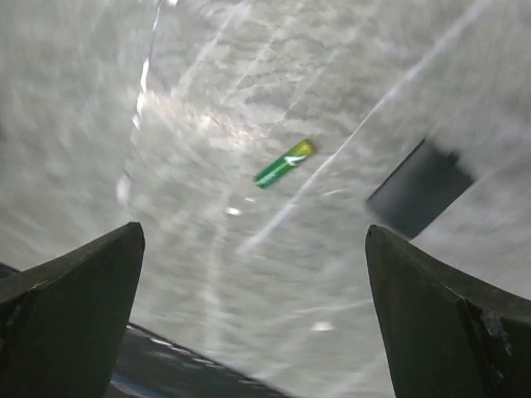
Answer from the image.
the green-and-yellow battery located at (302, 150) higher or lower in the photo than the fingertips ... Higher
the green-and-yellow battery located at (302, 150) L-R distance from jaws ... Right: 1.1 in
